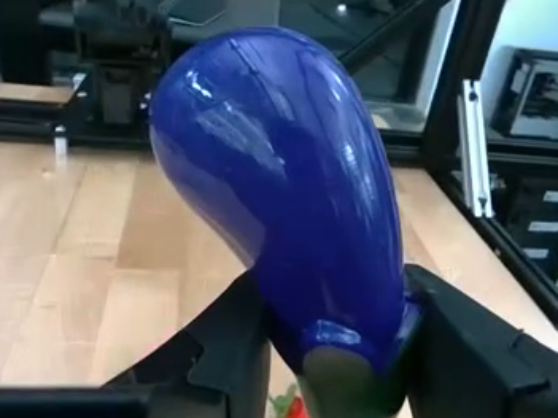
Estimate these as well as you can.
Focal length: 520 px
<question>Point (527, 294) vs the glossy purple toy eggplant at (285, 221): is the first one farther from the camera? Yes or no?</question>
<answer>Yes</answer>
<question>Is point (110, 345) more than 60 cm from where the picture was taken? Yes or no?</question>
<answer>No</answer>
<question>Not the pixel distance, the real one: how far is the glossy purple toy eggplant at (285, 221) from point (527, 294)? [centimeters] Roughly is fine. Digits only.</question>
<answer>40</answer>
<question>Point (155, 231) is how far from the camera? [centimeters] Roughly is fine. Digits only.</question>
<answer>42</answer>
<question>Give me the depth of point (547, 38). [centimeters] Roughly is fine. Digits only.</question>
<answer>316</answer>
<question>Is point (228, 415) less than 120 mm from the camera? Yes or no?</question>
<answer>Yes</answer>
